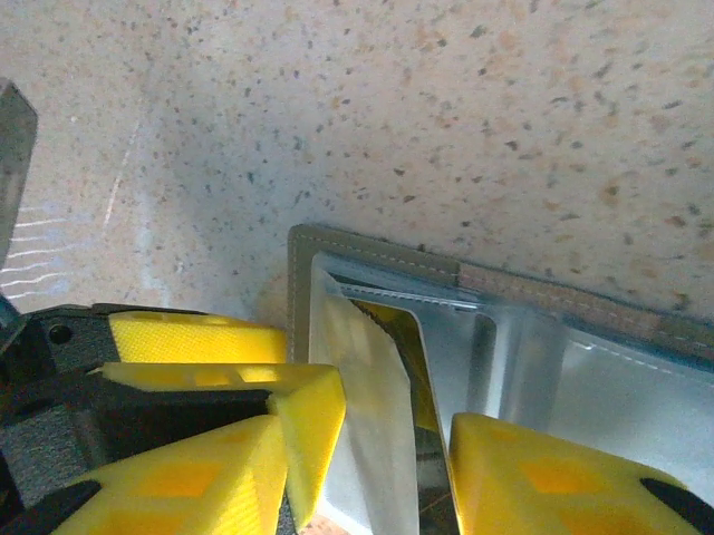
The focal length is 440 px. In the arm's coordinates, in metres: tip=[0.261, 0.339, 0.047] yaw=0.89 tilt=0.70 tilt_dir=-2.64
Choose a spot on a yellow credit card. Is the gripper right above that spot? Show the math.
Yellow credit card: pixel (415, 358)
Spot straight below the gripper: (430, 384)
Offset right in the picture ≈ -0.006 m
Offset up in the picture ≈ 0.006 m
Picture right, in the arm's axes = (cos(yaw), sin(yaw)) = (cos(0.89), sin(0.89)) = (0.629, 0.777)
Picture up, in the arm's axes = (-sin(yaw), cos(yaw)) = (-0.777, 0.629)
Move = offset right · picture right + offset up · picture up = -0.006 · (0.629, 0.777) + 0.006 · (-0.777, 0.629) = (-0.008, -0.001) m
Goal = tip + move = (0.261, 0.339) + (-0.008, -0.001) = (0.253, 0.338) m
Distance to move = √((-0.008)² + (-0.001)²) = 0.008 m
Lined up (within 0.02 m)? 0.008 < 0.02, so yes
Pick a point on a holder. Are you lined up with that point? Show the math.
Holder: pixel (368, 251)
Spot straight below the gripper: (430, 384)
Offset right in the picture ≈ -0.027 m
Offset up in the picture ≈ 0.032 m
Picture right, in the arm's axes = (cos(yaw), sin(yaw)) = (cos(0.89), sin(0.89)) = (0.629, 0.777)
Picture up, in the arm's axes = (-sin(yaw), cos(yaw)) = (-0.777, 0.629)
Move = offset right · picture right + offset up · picture up = -0.027 · (0.629, 0.777) + 0.032 · (-0.777, 0.629) = (-0.042, -0.001) m
Goal = tip + move = (0.261, 0.339) + (-0.042, -0.001) = (0.219, 0.338) m
Distance to move = √((-0.042)² + (-0.001)²) = 0.042 m
Lined up (within 0.02 m)? 0.042 ≥ 0.02, so no
